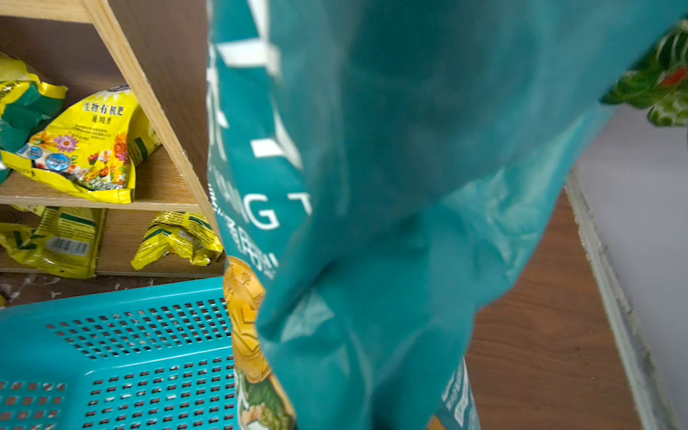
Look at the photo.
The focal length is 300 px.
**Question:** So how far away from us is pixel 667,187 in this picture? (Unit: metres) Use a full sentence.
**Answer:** The z-distance from the camera to pixel 667,187 is 0.433 metres.

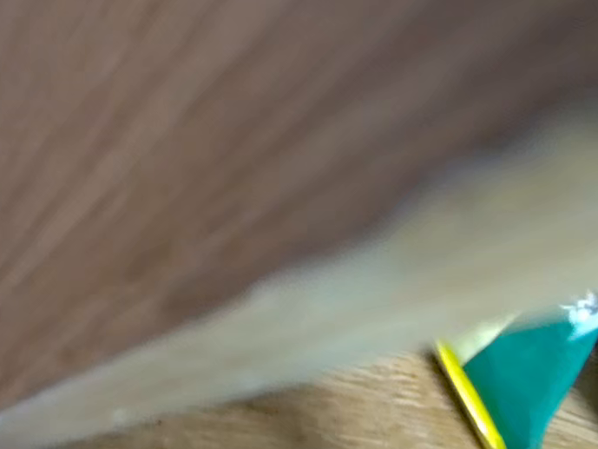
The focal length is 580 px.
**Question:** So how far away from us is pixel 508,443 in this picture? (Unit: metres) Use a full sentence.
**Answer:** The z-distance from the camera to pixel 508,443 is 0.161 metres.

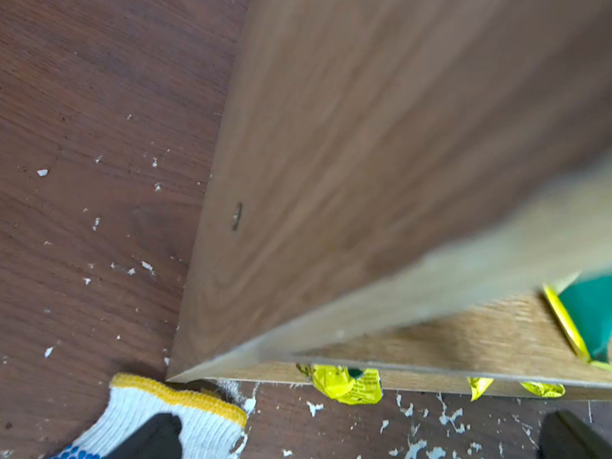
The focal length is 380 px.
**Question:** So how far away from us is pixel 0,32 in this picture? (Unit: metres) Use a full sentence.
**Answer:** The z-distance from the camera to pixel 0,32 is 0.256 metres.

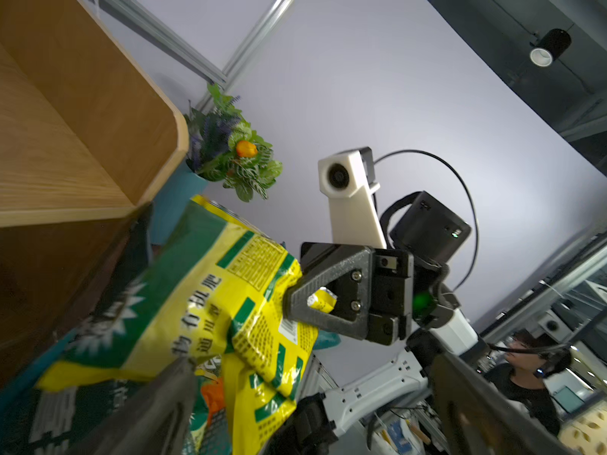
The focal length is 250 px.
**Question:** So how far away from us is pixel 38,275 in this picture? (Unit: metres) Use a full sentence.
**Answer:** The z-distance from the camera to pixel 38,275 is 0.249 metres.

